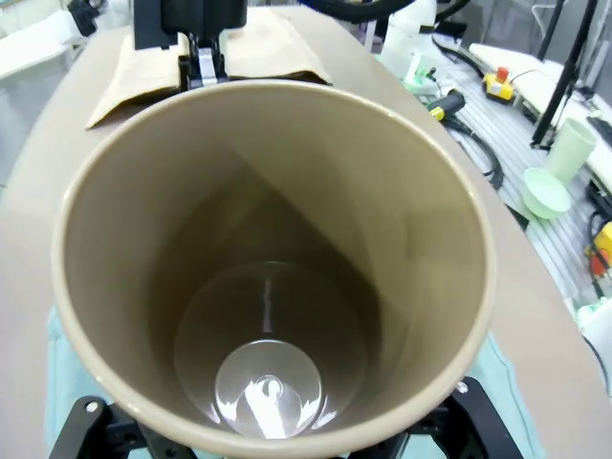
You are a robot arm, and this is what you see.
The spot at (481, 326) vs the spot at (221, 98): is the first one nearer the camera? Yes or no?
yes

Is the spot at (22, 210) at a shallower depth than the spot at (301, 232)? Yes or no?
no

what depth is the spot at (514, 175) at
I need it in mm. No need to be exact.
625

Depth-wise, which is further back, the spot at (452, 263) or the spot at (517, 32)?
spot at (517, 32)

